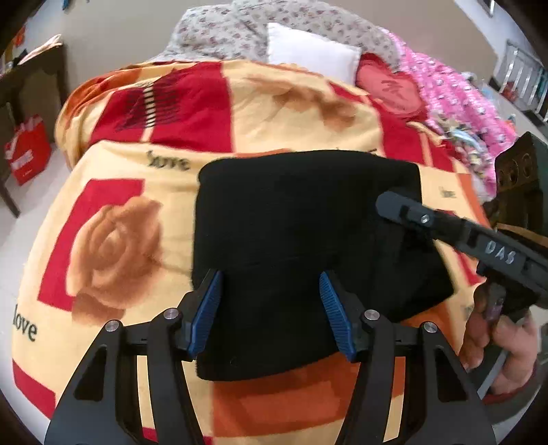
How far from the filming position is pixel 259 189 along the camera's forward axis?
0.463ft

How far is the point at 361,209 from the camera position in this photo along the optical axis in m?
0.142

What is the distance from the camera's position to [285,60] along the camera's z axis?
23.52 inches

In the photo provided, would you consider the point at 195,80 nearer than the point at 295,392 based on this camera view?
No

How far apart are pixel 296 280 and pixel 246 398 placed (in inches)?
3.62

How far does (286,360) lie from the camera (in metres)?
0.110

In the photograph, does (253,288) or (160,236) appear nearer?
(253,288)

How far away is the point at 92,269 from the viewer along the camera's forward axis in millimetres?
129

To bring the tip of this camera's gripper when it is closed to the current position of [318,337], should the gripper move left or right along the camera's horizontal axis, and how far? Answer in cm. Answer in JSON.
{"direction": "right", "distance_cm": 3.0}

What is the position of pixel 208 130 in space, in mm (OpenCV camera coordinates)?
(-85, -126, 256)

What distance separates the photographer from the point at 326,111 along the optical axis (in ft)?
0.954

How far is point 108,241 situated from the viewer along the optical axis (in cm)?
14.7

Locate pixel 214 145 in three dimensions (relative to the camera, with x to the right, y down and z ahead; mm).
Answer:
(-72, -100, 248)

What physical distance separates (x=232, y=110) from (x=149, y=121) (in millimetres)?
130

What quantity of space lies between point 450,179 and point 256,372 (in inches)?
20.73

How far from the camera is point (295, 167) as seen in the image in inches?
5.70

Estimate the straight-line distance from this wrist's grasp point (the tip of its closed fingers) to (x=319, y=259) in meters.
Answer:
0.034

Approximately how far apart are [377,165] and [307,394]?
18.0 cm

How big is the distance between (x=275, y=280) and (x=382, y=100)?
3.116 ft

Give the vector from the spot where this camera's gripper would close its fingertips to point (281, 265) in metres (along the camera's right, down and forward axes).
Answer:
(0.006, -0.010, -0.002)

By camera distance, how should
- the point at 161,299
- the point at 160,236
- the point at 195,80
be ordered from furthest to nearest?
the point at 195,80 > the point at 160,236 > the point at 161,299

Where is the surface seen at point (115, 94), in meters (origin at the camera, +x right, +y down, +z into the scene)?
(-0.257, -0.214, 0.226)

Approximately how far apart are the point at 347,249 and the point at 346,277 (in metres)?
0.019

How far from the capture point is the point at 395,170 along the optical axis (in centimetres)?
14.7

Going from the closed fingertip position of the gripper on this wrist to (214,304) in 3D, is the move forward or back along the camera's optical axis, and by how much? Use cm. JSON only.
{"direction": "back", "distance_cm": 2.9}

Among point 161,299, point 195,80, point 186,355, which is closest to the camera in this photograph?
point 186,355

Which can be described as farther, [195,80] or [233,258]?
[195,80]
